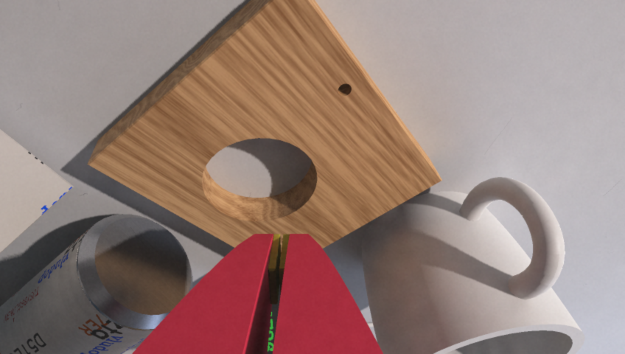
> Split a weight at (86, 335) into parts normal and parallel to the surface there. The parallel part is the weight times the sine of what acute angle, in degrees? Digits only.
18
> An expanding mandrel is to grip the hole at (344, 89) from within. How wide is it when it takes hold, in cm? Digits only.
0.5
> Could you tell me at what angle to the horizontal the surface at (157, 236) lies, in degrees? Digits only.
90
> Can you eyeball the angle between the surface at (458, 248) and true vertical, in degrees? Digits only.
3
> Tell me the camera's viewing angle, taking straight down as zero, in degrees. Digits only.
44
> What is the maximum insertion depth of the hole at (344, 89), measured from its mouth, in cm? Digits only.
0.5
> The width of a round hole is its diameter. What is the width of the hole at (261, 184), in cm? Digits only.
4.7
